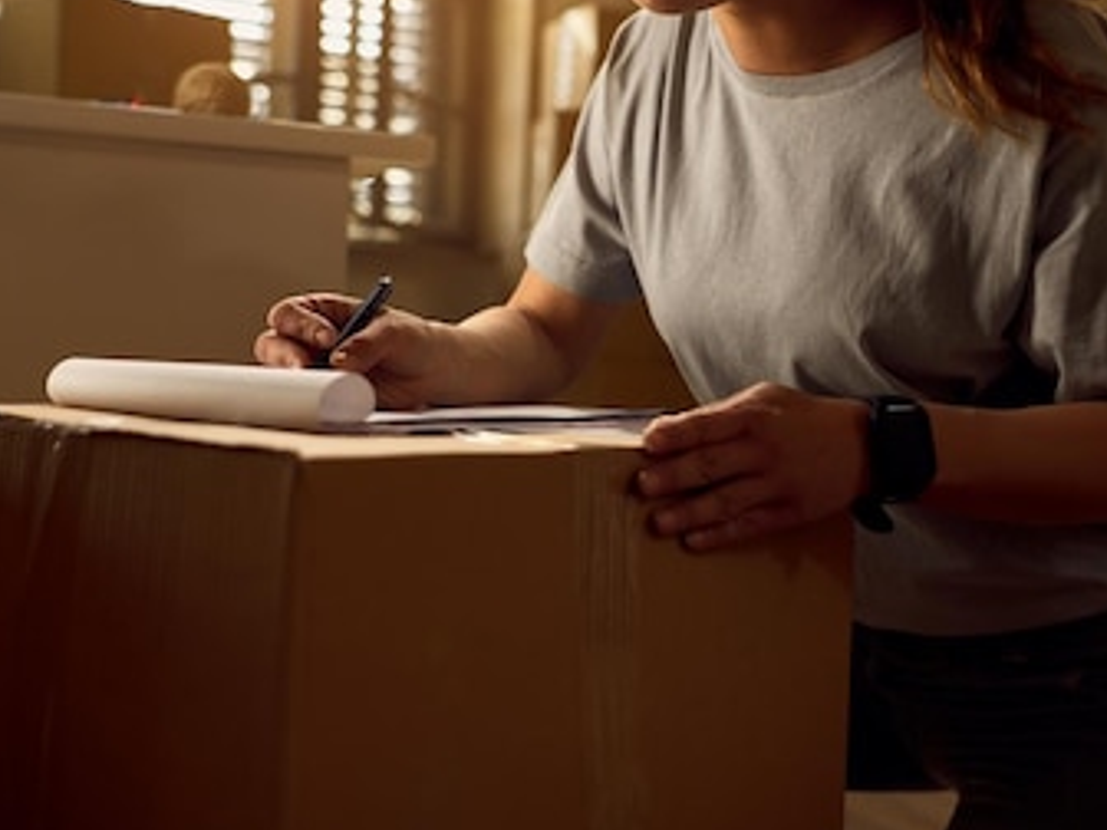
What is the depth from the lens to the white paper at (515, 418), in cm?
74.5
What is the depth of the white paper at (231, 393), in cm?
63.6
